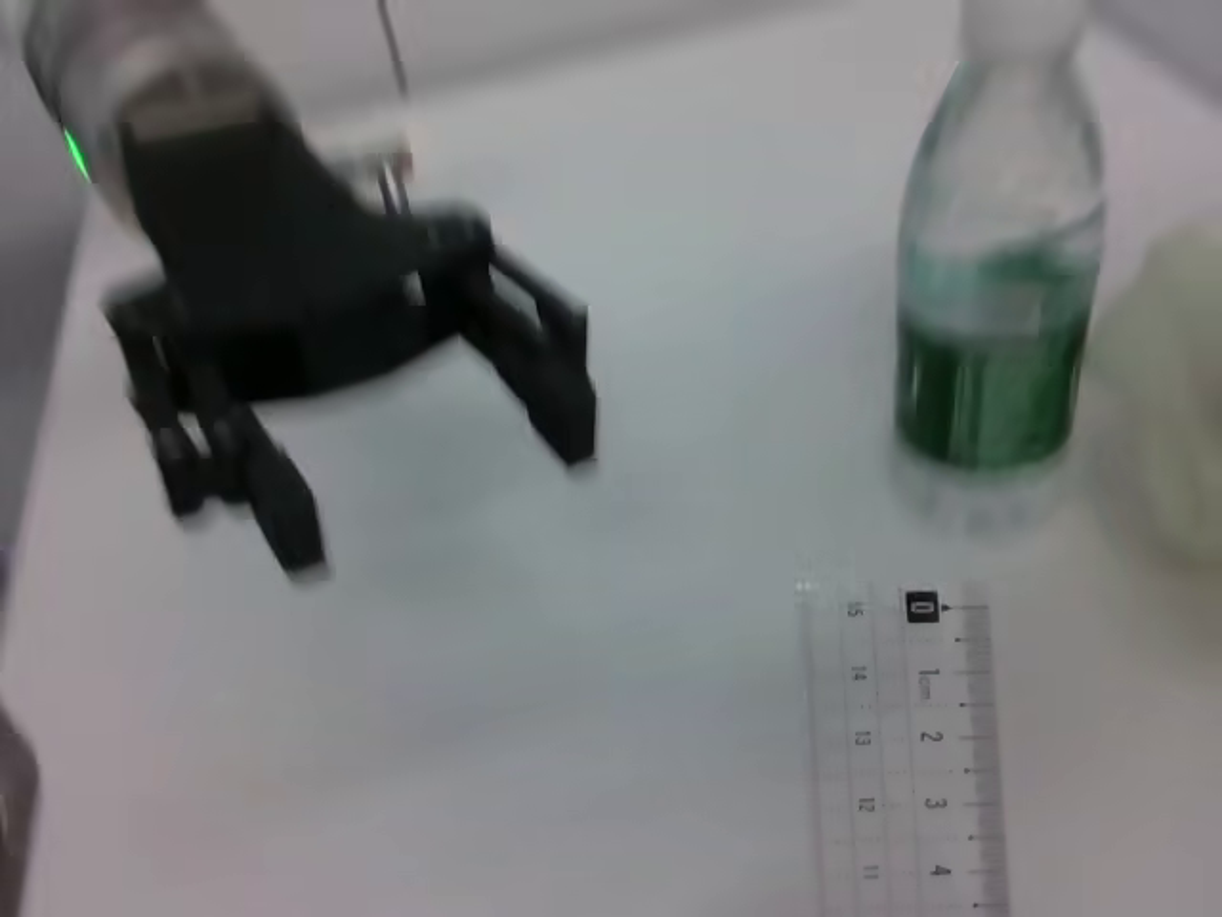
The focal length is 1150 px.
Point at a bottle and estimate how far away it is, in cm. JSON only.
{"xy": [993, 285], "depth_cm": 33.4}
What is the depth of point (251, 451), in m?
0.260
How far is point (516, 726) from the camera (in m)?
0.366
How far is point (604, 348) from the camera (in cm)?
50.3
